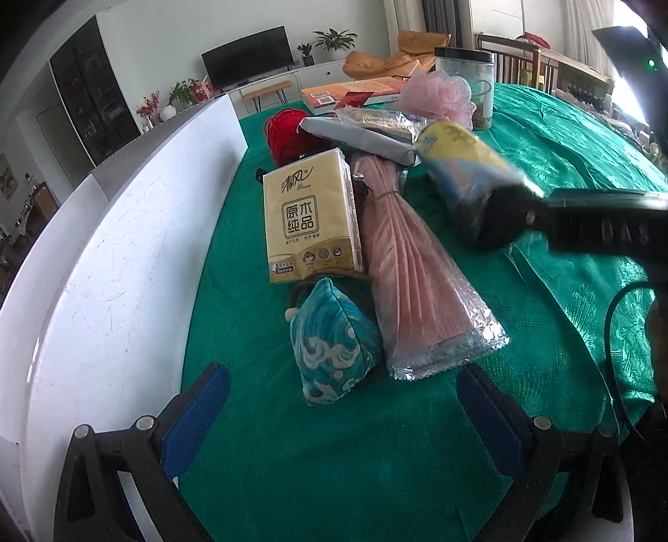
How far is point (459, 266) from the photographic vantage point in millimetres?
156

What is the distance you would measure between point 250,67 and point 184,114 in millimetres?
2568

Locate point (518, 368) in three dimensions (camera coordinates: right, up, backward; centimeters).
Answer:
(9.6, -4.9, -10.8)

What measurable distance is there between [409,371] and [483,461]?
5.9cm

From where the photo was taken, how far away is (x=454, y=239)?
0.562ft

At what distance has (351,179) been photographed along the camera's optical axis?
6.56 inches

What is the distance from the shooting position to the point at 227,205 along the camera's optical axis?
258mm

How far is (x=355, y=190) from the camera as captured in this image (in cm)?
16.7

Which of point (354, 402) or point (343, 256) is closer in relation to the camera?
point (354, 402)

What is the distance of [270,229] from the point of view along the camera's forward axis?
157 millimetres

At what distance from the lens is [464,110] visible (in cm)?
23.9

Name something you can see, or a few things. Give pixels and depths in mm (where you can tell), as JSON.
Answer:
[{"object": "orange book", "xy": [356, 87]}, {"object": "white open box", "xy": [121, 259], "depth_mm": 110}, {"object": "blue wave-patterned pouch", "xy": [334, 342], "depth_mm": 103}, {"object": "yellow tissue pack", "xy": [310, 216], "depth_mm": 148}, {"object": "green tablecloth", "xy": [338, 467], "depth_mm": 97}]

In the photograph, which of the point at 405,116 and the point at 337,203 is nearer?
the point at 337,203

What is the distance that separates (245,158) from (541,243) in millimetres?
355

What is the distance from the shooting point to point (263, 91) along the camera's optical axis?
1.966 m

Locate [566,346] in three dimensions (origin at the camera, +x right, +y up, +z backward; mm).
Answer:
(133, -41, -105)

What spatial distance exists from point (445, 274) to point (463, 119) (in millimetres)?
230

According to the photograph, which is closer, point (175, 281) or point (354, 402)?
point (354, 402)
